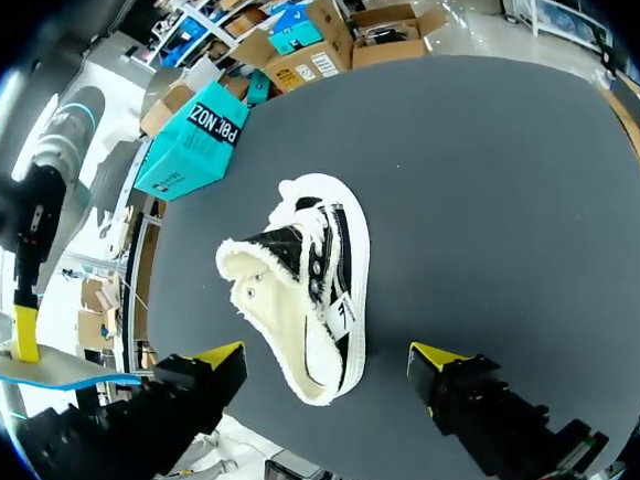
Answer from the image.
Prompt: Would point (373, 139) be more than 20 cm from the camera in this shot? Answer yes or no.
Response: Yes.

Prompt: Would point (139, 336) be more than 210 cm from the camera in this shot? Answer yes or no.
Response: No.

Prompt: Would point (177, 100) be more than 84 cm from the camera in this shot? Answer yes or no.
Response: Yes.

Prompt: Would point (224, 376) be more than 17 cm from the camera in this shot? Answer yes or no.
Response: No.

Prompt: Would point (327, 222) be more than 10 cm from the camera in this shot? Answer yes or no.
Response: Yes.

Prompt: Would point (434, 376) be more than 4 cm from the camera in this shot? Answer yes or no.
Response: Yes.

